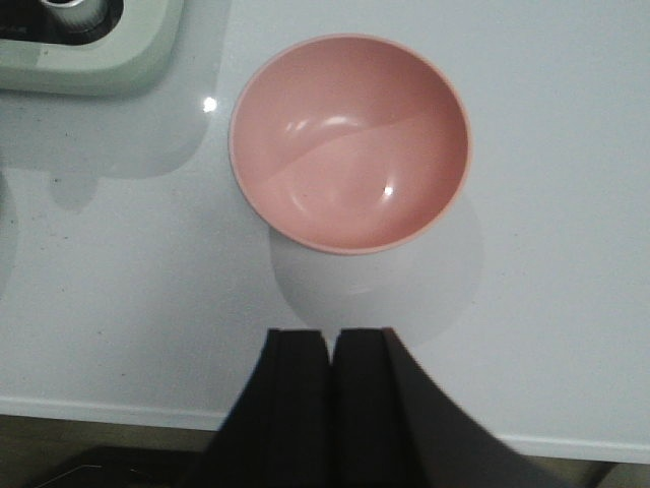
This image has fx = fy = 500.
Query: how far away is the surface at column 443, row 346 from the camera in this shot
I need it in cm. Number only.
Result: 30.4
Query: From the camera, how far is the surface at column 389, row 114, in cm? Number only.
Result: 31.2
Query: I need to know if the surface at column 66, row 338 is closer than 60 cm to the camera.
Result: Yes.
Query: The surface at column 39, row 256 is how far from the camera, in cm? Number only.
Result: 31.6
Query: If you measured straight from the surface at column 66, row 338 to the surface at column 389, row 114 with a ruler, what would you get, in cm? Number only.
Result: 23.8
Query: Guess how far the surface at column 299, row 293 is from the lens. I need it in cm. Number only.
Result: 31.2
